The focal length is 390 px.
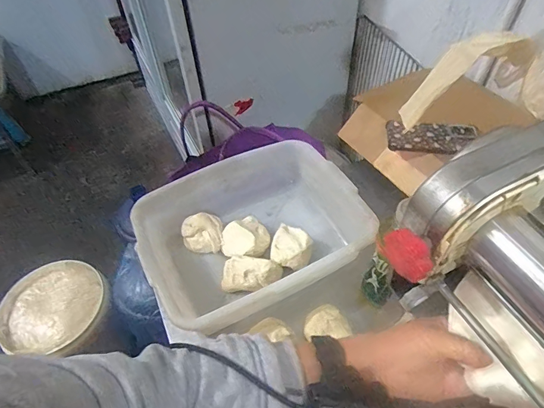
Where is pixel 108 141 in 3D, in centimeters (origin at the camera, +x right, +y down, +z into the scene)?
(-89.1, -33.8, 212.5)

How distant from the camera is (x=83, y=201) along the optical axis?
2.050 meters

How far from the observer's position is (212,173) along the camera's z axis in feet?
2.322

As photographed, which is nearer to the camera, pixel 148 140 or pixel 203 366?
pixel 203 366

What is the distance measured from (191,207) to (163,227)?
0.199ft

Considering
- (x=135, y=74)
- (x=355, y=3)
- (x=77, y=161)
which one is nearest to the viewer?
(x=355, y=3)

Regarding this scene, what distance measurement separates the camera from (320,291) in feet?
2.132

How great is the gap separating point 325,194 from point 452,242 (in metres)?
0.388

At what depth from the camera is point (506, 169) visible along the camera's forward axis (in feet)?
1.035

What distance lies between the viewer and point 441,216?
0.317 metres

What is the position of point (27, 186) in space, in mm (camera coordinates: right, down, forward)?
(-1216, -87, 1942)

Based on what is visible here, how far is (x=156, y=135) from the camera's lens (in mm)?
2127

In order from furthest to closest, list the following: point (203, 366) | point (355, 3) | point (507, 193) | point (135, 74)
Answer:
point (135, 74)
point (355, 3)
point (203, 366)
point (507, 193)

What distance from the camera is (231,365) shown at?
0.342m

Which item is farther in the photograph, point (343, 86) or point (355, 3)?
point (343, 86)

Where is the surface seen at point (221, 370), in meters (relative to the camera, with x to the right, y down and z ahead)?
(-0.043, 0.144, 0.337)

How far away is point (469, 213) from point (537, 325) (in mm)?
120

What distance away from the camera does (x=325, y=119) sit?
4.794ft

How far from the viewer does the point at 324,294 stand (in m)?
0.654

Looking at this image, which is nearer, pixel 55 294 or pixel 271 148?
pixel 271 148

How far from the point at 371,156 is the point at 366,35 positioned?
60.4 cm

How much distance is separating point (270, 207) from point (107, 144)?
5.551 feet

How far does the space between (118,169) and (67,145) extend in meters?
0.282
